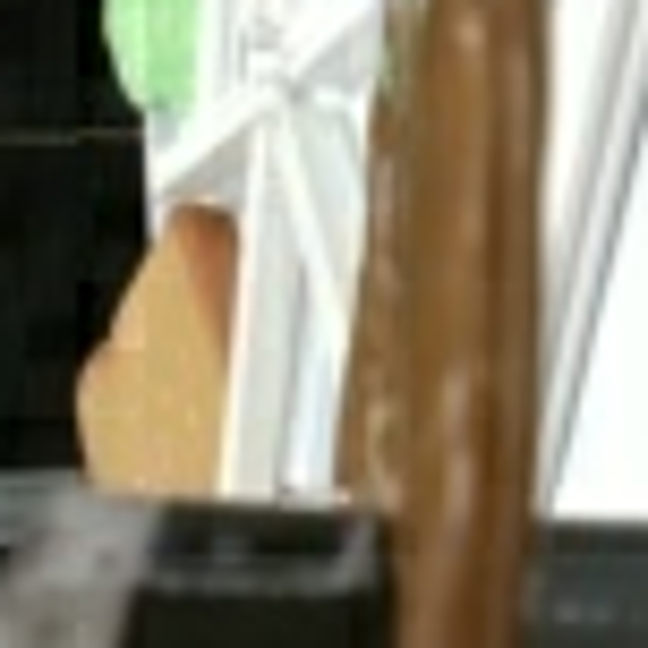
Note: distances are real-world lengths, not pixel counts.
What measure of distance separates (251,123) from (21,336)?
0.539 meters

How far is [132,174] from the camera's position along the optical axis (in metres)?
0.738

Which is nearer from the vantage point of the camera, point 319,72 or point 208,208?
point 319,72

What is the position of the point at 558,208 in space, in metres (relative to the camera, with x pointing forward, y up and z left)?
(0.157, 0.014, -0.028)

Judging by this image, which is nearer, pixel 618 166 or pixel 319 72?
pixel 618 166

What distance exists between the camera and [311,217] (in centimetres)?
20.9

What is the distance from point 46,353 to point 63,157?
4.65 inches

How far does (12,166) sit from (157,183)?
43.6 centimetres

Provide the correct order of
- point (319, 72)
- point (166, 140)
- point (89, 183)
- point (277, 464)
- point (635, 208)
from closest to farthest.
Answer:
point (635, 208) → point (319, 72) → point (277, 464) → point (166, 140) → point (89, 183)

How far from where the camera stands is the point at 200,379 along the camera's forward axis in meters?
0.296

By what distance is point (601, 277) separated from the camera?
160 mm

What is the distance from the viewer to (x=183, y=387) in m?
0.304

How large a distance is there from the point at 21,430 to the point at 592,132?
2.186 ft

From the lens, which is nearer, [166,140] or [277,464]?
[277,464]

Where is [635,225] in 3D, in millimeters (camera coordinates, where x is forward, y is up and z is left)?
(153, 11, -37)

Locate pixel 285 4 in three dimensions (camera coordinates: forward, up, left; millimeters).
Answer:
(219, 52, 6)

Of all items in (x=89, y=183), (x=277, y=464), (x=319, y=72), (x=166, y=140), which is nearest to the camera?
(x=319, y=72)

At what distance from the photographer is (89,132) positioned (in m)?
0.708

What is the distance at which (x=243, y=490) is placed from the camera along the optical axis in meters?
0.261

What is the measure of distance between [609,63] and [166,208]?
21.0 centimetres

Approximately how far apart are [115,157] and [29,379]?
0.466 ft

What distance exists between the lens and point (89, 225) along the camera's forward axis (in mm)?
742

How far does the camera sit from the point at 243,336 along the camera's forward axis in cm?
24.8
